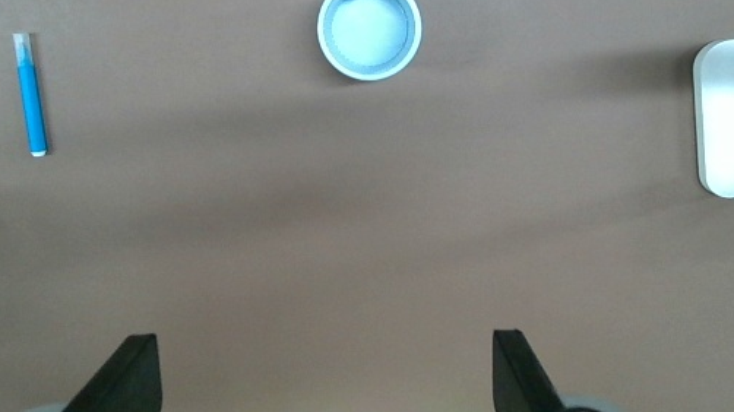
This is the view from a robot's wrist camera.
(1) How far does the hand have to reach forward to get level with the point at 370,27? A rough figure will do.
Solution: roughly 415 mm
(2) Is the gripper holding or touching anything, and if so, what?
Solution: Nothing, the gripper is empty.
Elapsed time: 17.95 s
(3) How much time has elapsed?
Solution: 17.95 s
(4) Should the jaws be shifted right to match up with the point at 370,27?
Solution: yes
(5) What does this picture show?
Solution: A brownish-grey surface seen from above, with a blue marker-like object, a round light-blue and white container, a white rounded object at the right edge, and two dark gripper fingers at the bottom.
